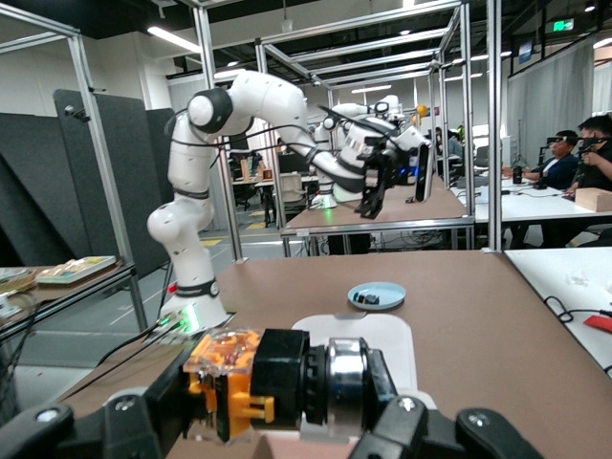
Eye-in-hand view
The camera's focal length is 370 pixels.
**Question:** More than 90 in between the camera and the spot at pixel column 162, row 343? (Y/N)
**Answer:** N

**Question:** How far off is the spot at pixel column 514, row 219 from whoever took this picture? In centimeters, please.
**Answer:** 212

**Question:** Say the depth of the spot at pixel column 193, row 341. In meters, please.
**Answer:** 1.07

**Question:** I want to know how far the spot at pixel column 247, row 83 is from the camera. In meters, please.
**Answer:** 0.80

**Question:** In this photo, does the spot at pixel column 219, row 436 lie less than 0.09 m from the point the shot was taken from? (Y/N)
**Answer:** N

